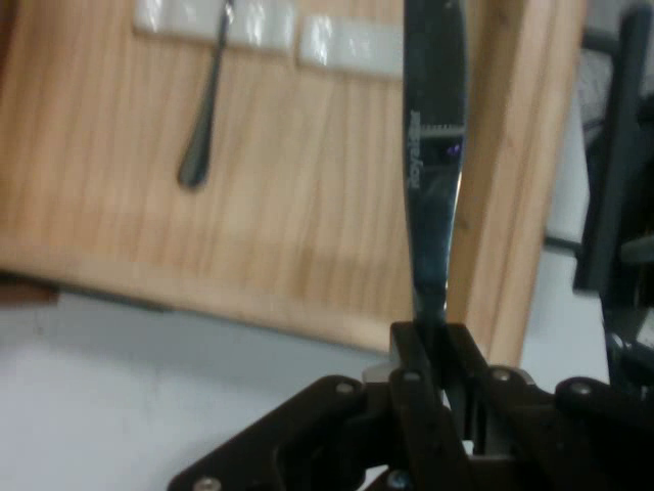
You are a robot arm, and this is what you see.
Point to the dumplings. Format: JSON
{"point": null}
In terms of depth, which comes first from the camera: point x=376, y=311 or the knife seen at x=430, y=153? Format: JSON
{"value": "knife seen at x=430, y=153"}
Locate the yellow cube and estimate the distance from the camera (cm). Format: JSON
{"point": null, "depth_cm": null}
Check whether the distance from the camera to point x=81, y=173 is below 70 centimeters. Format: JSON
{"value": true}
